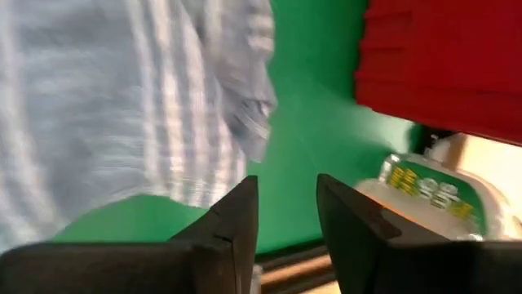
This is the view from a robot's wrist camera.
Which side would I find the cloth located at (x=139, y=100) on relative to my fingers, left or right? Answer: left
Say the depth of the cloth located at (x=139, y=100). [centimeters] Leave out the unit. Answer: 21.3
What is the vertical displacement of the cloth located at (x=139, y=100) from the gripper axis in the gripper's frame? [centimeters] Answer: up: 1.6
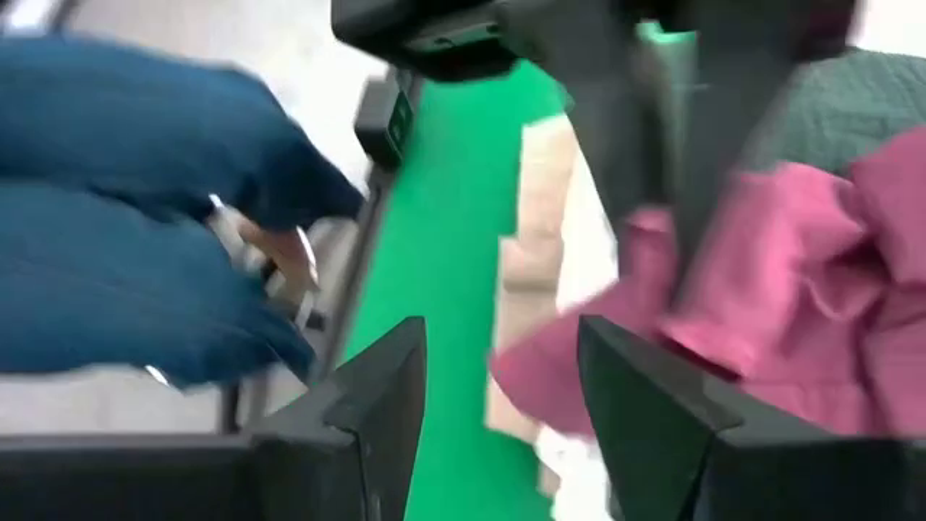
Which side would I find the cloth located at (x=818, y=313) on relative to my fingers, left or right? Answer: right
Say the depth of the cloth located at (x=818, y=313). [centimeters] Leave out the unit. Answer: 17.4
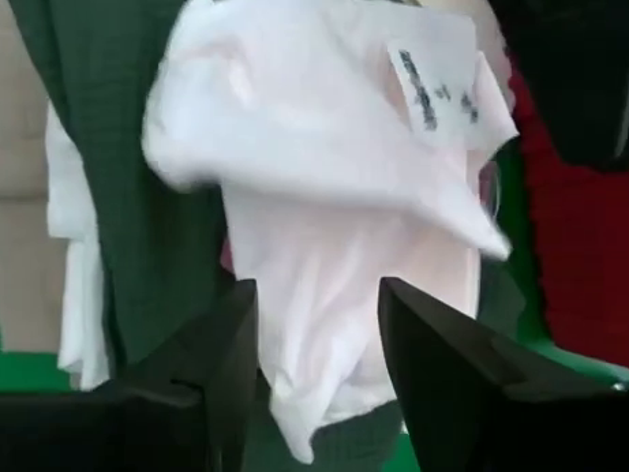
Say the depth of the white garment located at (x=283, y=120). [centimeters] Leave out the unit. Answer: 16.6
